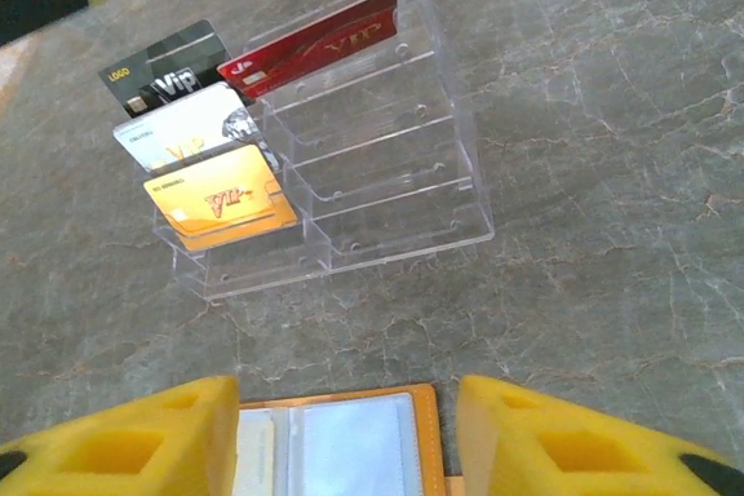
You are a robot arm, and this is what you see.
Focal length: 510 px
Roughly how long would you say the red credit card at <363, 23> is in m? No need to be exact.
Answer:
Maybe 0.09 meters.
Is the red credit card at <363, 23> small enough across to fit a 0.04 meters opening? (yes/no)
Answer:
Yes
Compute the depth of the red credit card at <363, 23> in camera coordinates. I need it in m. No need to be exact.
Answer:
0.24 meters or so.
